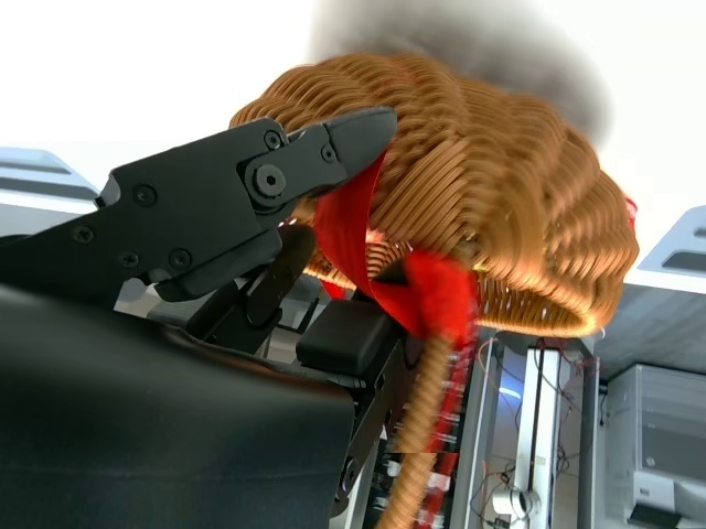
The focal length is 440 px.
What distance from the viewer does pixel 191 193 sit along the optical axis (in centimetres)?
8.2

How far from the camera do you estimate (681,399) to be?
2.602 m

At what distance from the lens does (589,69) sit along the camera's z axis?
0.583 ft

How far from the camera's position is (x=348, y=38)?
19.1 cm

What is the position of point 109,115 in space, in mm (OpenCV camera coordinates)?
(-167, -103, 292)

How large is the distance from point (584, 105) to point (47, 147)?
15.56 inches

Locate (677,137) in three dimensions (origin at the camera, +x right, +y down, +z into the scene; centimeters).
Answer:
(15.0, -6.1, 20.0)

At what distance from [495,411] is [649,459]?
2.885 ft

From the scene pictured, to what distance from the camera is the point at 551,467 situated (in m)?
1.858

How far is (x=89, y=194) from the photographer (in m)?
0.431

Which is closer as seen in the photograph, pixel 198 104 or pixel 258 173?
pixel 258 173

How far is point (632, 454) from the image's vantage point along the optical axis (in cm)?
257.7

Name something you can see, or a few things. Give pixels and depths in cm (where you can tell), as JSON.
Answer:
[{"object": "basket", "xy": [520, 197], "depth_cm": 13.2}, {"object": "red handle", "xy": [425, 285]}]

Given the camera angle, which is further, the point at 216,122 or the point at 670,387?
the point at 670,387

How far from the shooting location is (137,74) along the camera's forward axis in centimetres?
24.7

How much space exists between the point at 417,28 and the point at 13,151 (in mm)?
385

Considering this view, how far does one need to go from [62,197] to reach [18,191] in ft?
0.196

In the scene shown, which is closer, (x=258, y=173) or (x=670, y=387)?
(x=258, y=173)
